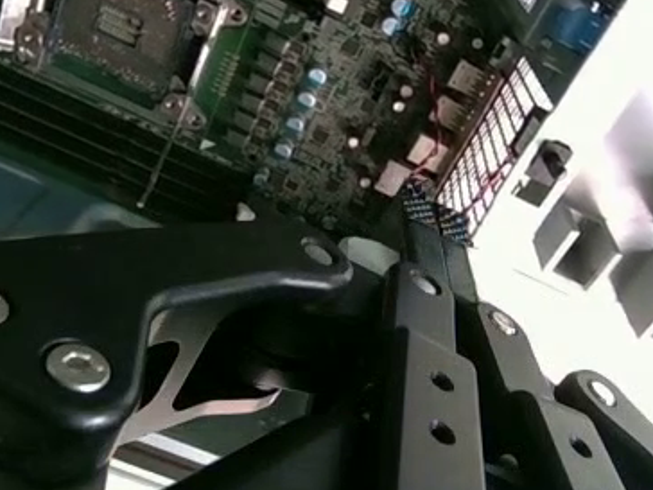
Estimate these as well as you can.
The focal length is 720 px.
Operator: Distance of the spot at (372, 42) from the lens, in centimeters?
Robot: 33.3 cm
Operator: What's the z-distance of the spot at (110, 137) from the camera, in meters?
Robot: 0.365 m
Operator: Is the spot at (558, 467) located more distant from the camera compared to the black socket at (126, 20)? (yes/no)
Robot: No
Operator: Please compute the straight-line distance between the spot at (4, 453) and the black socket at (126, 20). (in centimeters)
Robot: 30.1 cm
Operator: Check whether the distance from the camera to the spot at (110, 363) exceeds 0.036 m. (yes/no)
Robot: Yes
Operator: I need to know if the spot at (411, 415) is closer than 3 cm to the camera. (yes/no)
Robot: No
